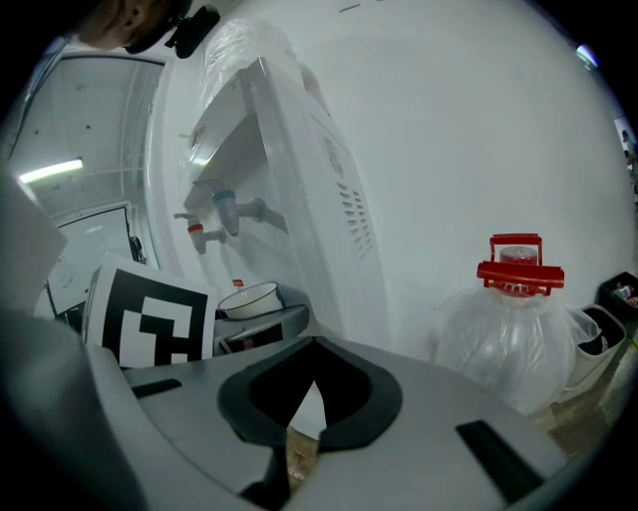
In this image, the depth of the surface at (439,295) is roughly 31 centimetres.
The actual distance between the surface at (396,334) and the surface at (421,285) is close to 16 centimetres.
Measured from the camera, the farther of the surface at (258,234) and the surface at (300,240) is the surface at (258,234).
Measured from the camera, the surface at (396,334) is 38 centimetres away.
